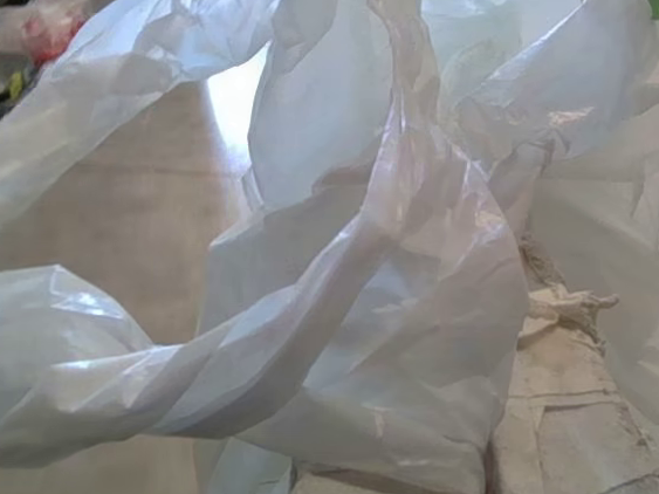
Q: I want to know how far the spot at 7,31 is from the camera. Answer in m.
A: 1.483
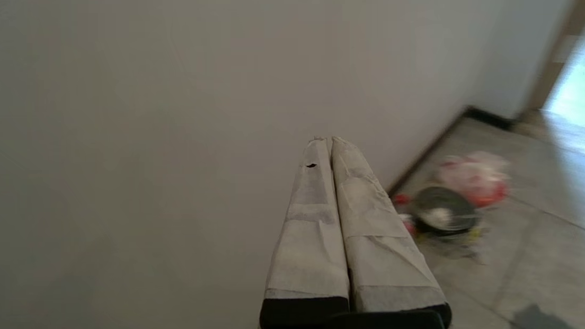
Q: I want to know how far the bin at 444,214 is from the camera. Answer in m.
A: 0.941
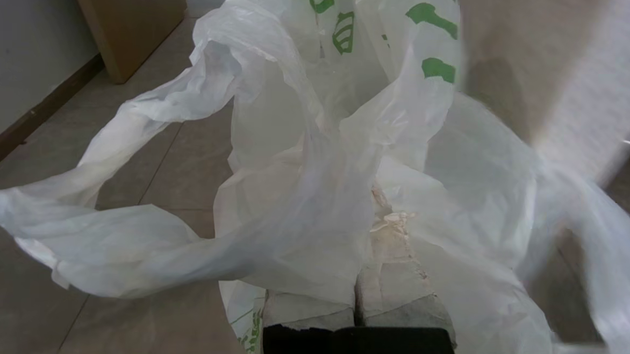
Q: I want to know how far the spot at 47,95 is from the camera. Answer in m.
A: 1.442
